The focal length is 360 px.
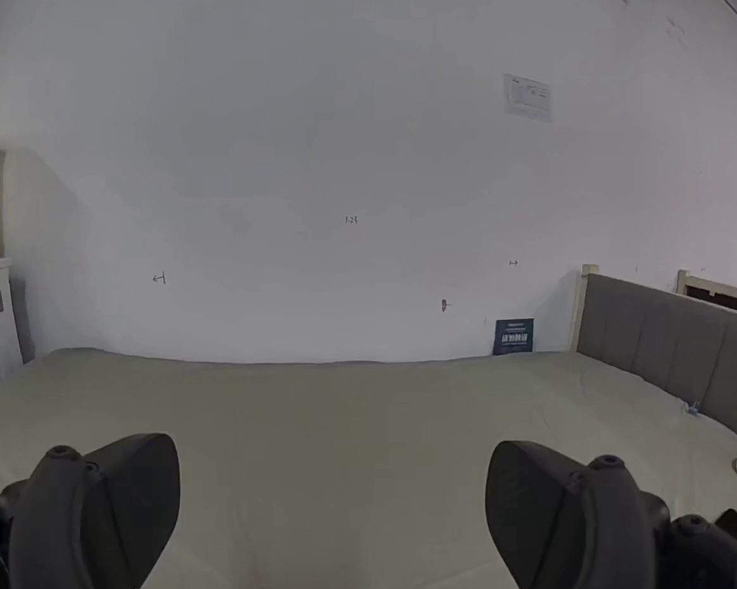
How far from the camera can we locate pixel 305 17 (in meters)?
0.99

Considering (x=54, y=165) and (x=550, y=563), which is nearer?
(x=550, y=563)

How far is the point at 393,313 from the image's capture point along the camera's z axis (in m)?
1.24

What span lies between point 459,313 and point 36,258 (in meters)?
1.62

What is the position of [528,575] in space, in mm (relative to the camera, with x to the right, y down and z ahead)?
(41, 70, 67)

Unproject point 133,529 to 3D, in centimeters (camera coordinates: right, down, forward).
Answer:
(-5.4, 5.7, 6.1)

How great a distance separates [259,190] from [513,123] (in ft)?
3.13

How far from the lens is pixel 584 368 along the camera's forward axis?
3.595 ft

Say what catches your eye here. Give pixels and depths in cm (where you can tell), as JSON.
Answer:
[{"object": "bed sheet", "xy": [320, 410], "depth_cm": 85.8}, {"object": "grey padded headboard", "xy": [682, 362]}]

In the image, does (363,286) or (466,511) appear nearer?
(466,511)

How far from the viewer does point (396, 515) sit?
1.711ft

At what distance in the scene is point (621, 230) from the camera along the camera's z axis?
1.37 meters

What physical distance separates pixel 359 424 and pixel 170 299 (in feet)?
2.51

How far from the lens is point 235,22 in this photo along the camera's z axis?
945 mm

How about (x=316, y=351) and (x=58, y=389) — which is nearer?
(x=58, y=389)

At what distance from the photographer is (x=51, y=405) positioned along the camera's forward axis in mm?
641

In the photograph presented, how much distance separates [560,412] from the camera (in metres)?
0.84

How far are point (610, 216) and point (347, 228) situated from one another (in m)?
1.15
